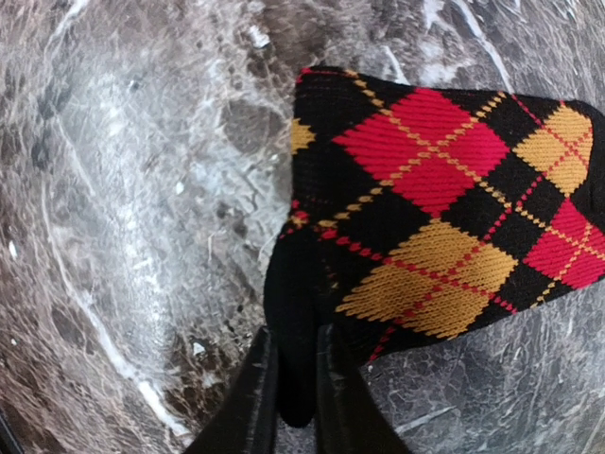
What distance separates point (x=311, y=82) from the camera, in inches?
3.1 inches
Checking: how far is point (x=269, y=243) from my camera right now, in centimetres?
9.1 centimetres
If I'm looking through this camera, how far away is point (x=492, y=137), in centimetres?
8.5 centimetres
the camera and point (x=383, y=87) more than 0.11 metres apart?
no
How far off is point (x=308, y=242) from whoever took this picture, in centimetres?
8.2 centimetres
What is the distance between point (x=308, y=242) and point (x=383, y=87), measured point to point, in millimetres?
47 millimetres
